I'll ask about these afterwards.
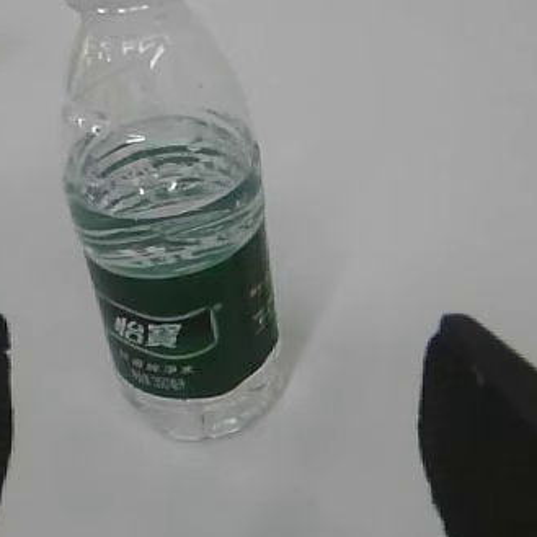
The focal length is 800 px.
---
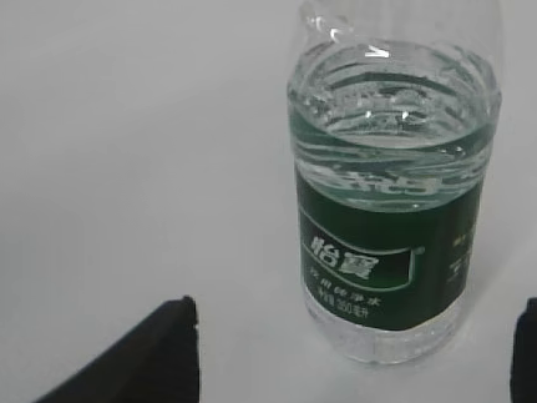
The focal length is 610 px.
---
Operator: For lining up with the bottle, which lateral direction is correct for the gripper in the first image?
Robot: left
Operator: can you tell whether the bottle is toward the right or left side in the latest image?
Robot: right
